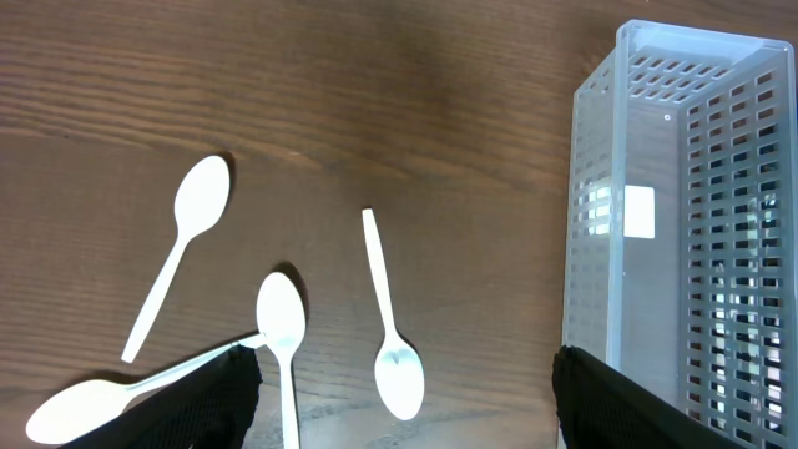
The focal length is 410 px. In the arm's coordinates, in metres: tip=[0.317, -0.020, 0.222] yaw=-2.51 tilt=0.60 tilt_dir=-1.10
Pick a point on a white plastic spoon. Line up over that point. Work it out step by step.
White plastic spoon: at (281, 311)
Spot straight below the gripper: (369, 307)
Offset right in the image ≈ -0.068 m
Offset up in the image ≈ -0.003 m
Image right, in the arm's axes = (cos(yaw), sin(yaw)) = (cos(-2.51), sin(-2.51)) = (-0.807, -0.590)
Image up, in the arm's axes = (-sin(yaw), cos(yaw)) = (0.590, -0.807)
Move = offset right · image right + offset up · image up = -0.068 · (-0.807, -0.590) + (-0.003) · (0.590, -0.807) = (0.053, 0.043) m
Goal = tip + move = (0.317, -0.020) + (0.053, 0.043) = (0.370, 0.023) m
Distance to move = √(0.053² + 0.043²) = 0.068 m
Already lined up (within 0.02 m)? 0.068 ≥ 0.02, so no
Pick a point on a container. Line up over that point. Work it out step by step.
Container: at (680, 261)
Spot straight below the gripper: (369, 307)
Offset right in the image ≈ 0.270 m
Offset up in the image ≈ 0.039 m
Image right, in the arm's axes = (cos(yaw), sin(yaw)) = (cos(-2.51), sin(-2.51)) = (-0.807, -0.590)
Image up, in the arm's axes = (-sin(yaw), cos(yaw)) = (0.590, -0.807)
Move = offset right · image right + offset up · image up = 0.270 · (-0.807, -0.590) + 0.039 · (0.590, -0.807) = (-0.195, -0.191) m
Goal = tip + move = (0.317, -0.020) + (-0.195, -0.191) = (0.122, -0.211) m
Distance to move = √((-0.195)² + (-0.191)²) = 0.273 m
Already lined up (within 0.02 m)? 0.273 ≥ 0.02, so no
